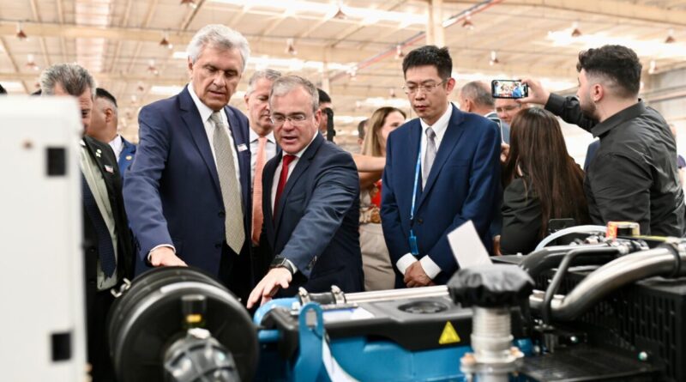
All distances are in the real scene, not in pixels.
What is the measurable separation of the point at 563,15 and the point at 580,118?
6664 mm

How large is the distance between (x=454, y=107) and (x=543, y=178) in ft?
1.38

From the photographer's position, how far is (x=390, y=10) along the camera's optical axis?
26.3 ft

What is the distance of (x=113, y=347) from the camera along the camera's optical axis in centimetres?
82

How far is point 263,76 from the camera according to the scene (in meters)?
2.51

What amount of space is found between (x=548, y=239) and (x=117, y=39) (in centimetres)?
882

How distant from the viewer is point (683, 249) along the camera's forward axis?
2.96 feet

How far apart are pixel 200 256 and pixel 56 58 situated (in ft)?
34.4

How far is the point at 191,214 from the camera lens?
174 cm

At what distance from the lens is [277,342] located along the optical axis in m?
0.92

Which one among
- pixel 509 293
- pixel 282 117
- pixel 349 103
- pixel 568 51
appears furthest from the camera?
pixel 349 103

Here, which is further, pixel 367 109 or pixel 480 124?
pixel 367 109

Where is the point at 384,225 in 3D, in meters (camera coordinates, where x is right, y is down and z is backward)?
(0.16, 0.13, -2.23)

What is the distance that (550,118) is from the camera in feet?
7.14

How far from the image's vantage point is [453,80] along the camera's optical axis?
7.46 ft

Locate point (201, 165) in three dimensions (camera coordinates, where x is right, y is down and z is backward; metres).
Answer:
(-0.42, -0.08, -1.75)

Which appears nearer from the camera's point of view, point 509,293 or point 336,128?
point 509,293

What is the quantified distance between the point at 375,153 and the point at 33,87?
12.3 m

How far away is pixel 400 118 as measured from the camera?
123 inches

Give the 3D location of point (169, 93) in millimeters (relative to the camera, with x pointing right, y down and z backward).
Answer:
(-3852, -2168, -13062)

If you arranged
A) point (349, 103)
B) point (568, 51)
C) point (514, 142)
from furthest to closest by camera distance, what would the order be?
point (349, 103) → point (568, 51) → point (514, 142)

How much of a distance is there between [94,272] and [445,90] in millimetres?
1371

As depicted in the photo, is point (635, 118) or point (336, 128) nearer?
point (635, 118)
